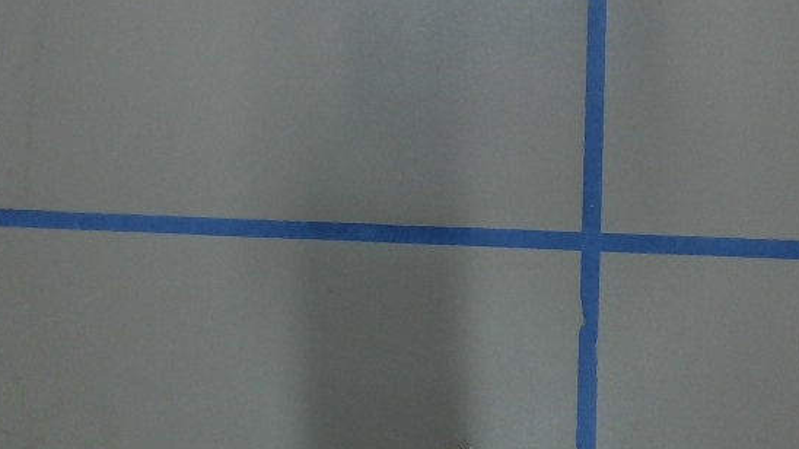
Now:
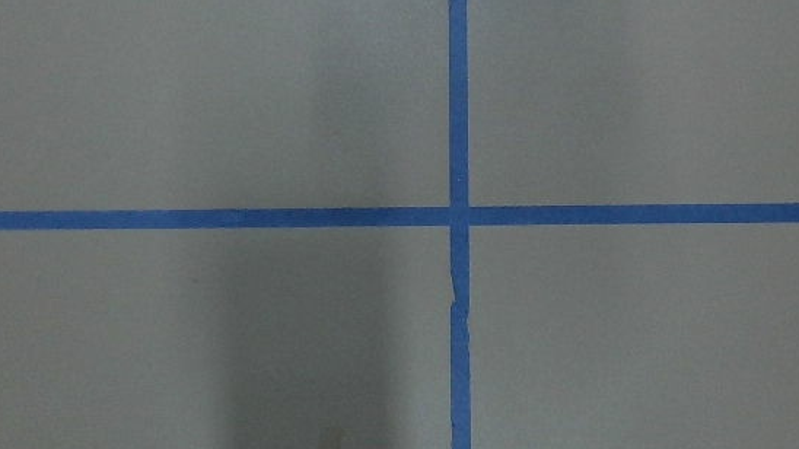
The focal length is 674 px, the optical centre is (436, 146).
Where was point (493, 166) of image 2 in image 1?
[626, 193]
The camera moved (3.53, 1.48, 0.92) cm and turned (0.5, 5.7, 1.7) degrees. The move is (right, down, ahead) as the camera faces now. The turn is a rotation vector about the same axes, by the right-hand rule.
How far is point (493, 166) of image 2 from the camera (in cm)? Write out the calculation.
Same point in image 1: (626, 193)
Lens distortion: small
Corrected for the turn = (626, 193) rotated by (-0.5, -5.7, -1.7) degrees = (557, 193)
Disparity in x = 557 - 493 = 64 px
Pixels from centre = 557 - 436 = 121 px
Depth = (focal length · move right - pixels from centre · move ahead) / disparity = (674 · 3.53 - 121 · 0.92) / 64 = (2379.22 - 111.32) / 64 = 2267.9 / 64 = 35.4 cm
